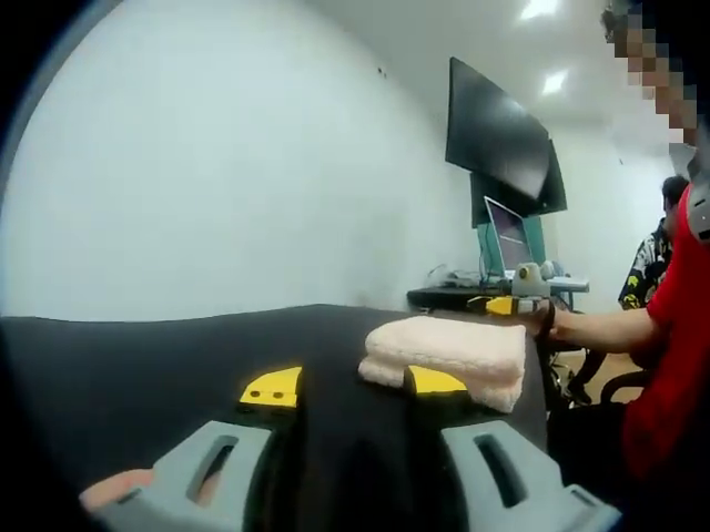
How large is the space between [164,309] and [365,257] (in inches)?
30.84

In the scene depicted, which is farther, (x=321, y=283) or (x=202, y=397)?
(x=321, y=283)

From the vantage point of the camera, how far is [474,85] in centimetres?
46.3

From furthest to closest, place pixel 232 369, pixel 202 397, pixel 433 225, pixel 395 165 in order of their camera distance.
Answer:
1. pixel 433 225
2. pixel 395 165
3. pixel 232 369
4. pixel 202 397

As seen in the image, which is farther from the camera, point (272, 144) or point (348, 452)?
point (272, 144)

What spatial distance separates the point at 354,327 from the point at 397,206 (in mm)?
829

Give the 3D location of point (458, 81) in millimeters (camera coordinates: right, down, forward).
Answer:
(270, -512, 446)

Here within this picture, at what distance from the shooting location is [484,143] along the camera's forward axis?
0.53 metres

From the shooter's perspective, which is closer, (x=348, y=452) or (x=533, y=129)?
(x=348, y=452)

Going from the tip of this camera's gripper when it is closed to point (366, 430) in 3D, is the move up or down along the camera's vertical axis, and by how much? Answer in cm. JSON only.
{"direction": "down", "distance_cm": 7.0}

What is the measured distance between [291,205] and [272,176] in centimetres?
11.5

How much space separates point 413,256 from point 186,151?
1.17 meters

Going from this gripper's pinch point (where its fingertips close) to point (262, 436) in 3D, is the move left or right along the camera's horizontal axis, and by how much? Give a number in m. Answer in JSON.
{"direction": "left", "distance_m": 0.027}

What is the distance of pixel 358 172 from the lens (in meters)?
0.95

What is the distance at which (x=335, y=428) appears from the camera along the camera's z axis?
14.5 centimetres

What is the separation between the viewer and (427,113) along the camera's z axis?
145.9cm

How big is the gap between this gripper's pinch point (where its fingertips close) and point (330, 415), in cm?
8.3

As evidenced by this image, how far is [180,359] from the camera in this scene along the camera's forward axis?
228 mm

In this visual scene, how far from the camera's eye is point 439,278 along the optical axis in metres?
1.55

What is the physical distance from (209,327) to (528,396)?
554 millimetres

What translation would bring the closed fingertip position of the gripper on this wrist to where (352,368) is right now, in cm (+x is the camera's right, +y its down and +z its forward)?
(-0.7, 7.3, 14.6)

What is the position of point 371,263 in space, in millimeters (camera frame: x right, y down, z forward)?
(48, -22, 1029)

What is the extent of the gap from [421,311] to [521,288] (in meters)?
0.94

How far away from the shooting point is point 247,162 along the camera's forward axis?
0.59 meters

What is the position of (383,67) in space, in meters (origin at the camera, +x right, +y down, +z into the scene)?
(0.147, -1.274, 1.072)

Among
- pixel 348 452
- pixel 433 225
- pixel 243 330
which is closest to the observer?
pixel 348 452

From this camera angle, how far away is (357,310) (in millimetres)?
713
